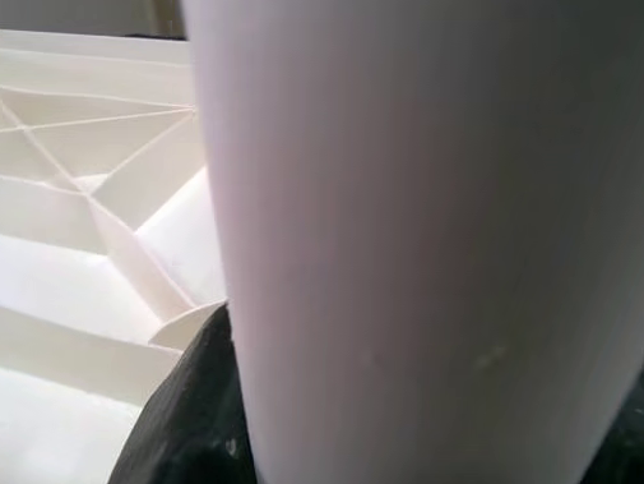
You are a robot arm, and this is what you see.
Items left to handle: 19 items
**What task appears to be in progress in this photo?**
The gripper appears to be grasping or handling a smooth, pale object.

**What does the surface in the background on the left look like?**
White with raised ridges

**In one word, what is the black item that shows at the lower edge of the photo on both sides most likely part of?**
Gripper

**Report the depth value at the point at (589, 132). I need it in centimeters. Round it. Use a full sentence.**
The camera sees the point at (589, 132) at a depth of 4 cm.

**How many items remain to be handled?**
There are 19 items left to handle.

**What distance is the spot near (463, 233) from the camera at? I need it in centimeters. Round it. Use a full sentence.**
The image puts the spot near (463, 233) at a depth of 5 cm.

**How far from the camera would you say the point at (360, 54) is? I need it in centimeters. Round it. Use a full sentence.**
The distance from the camera to the point at (360, 54) is 4 cm.

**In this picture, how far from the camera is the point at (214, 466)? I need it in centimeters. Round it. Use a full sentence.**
The camera is separated from the point at (214, 466) by 6 cm.

